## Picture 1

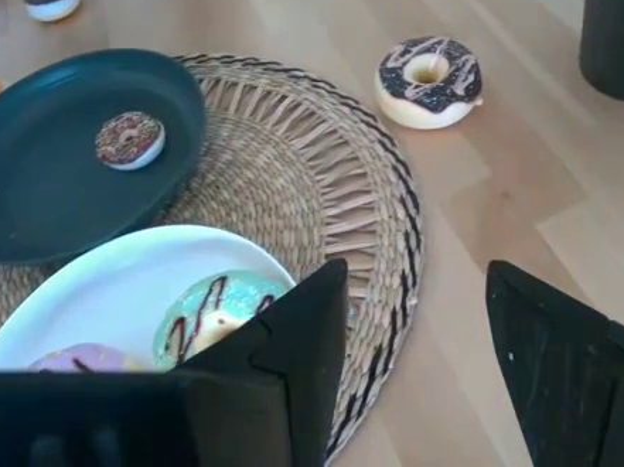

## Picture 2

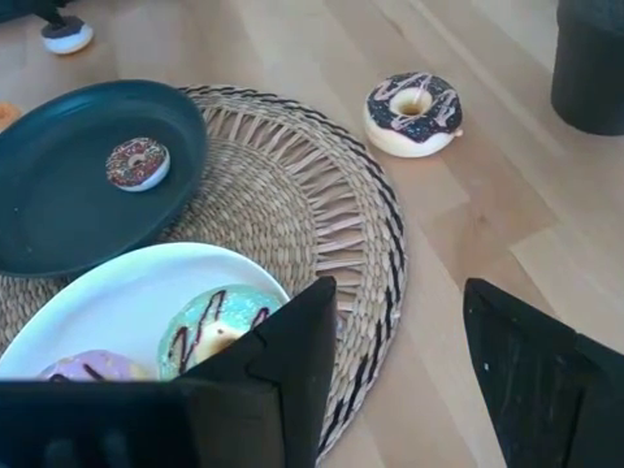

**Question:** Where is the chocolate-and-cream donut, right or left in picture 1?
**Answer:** right

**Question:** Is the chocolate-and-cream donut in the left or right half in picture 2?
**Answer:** right

